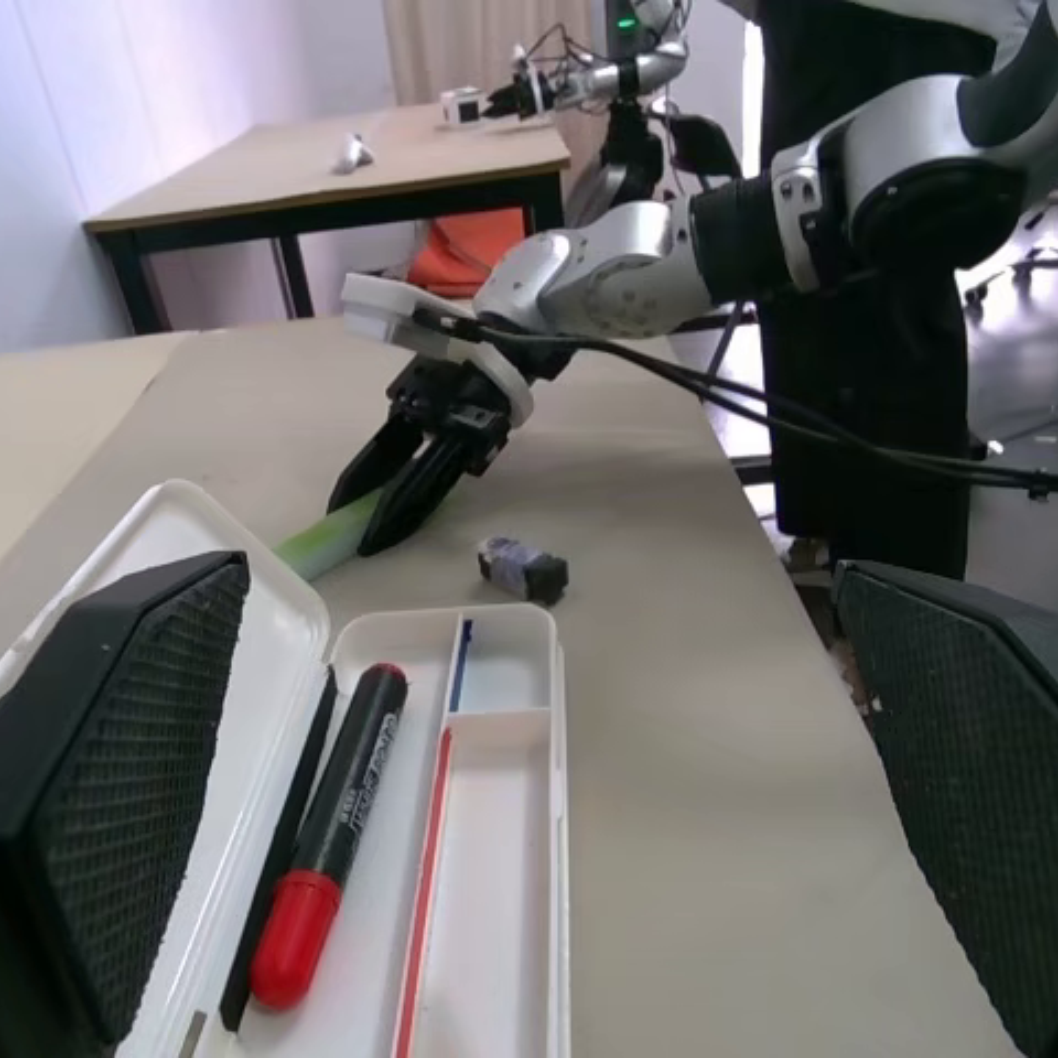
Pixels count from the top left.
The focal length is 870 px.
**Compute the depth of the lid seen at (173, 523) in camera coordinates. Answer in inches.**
Its depth is about 10.9 in.

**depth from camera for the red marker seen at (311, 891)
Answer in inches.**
Roughly 8.7 in.

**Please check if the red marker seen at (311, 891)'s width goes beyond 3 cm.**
no

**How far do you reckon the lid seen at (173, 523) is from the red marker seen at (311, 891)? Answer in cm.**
Straight line: 12.4 cm.

